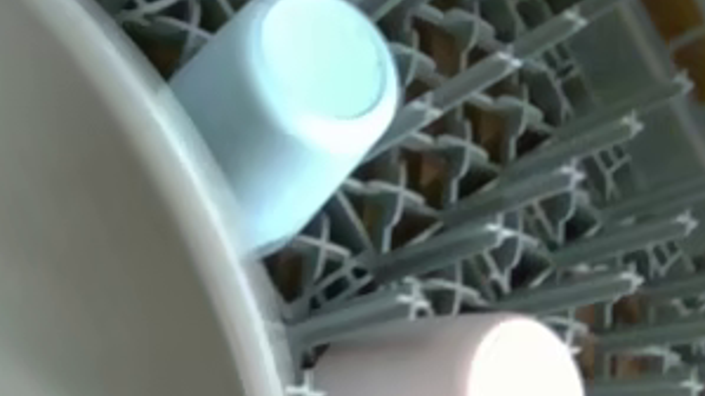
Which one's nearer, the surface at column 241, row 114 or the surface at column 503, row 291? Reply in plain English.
Between the surface at column 241, row 114 and the surface at column 503, row 291, the lens is nearest to the surface at column 241, row 114.
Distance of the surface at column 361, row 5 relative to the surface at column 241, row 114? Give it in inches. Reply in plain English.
The distance of the surface at column 241, row 114 from the surface at column 361, row 5 is about 5.5 inches.
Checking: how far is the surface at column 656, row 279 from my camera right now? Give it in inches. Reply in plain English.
Seen from the camera, the surface at column 656, row 279 lies at a depth of 18.1 inches.
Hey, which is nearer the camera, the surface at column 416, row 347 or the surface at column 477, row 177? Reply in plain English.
Checking the surface at column 416, row 347 against the surface at column 477, row 177, the one with less depth is the surface at column 416, row 347.
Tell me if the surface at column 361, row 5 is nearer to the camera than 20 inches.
yes
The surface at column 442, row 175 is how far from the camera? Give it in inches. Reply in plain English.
The camera is separated from the surface at column 442, row 175 by 15.7 inches.
